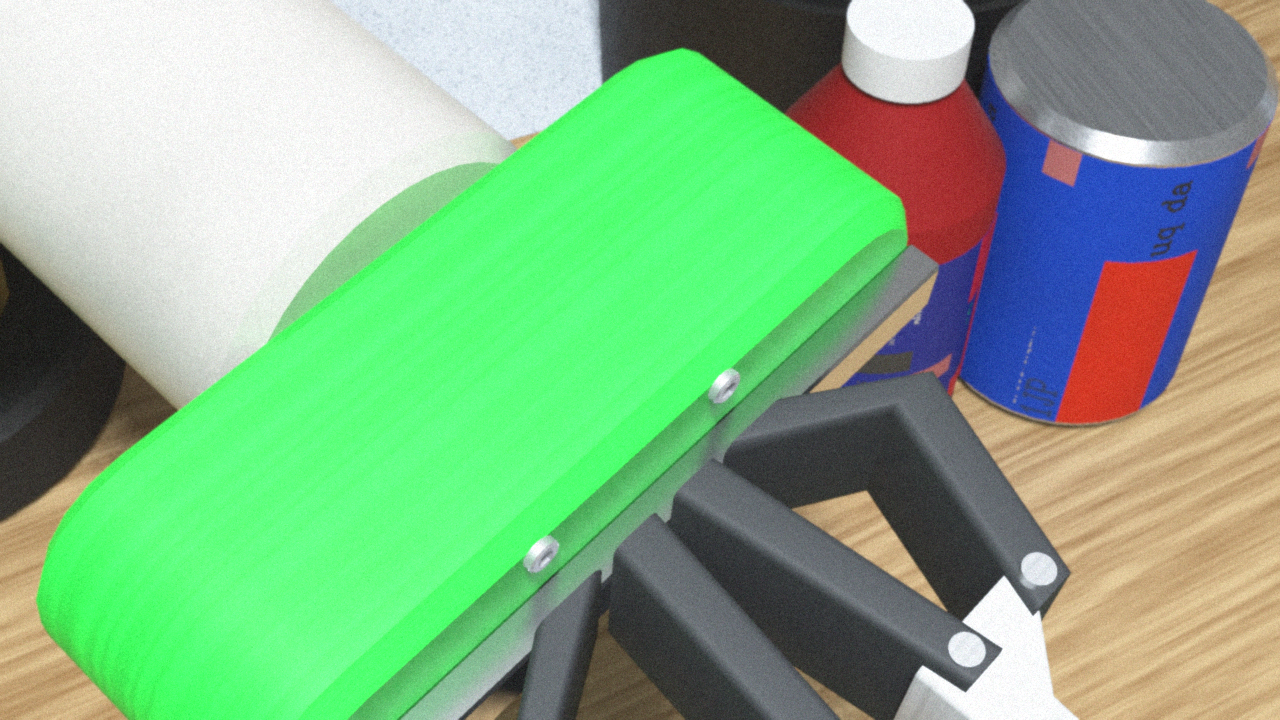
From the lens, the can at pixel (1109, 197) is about 16.8 inches away.
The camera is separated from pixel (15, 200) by 9.4 inches.
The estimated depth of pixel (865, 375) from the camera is 18.0 inches.
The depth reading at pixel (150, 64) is 9.0 inches.
